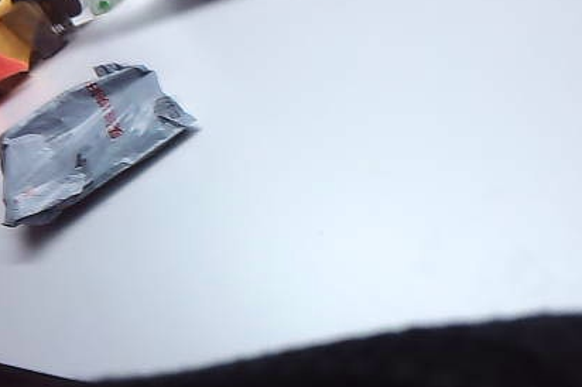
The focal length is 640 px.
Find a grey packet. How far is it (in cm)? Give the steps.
Position in the image: (110, 122)
Edges: (3, 191), (158, 87)
Apparent span = √((158 - 3)² + (191 - 87)²) = 187 px
Actual span ≈ 21.3 cm
Depth = focal length · actual span / apparent span = 640 · 21.3 / 187 = 72.9 cm
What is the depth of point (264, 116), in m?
0.655
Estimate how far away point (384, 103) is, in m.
0.558
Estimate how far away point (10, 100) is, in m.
1.285
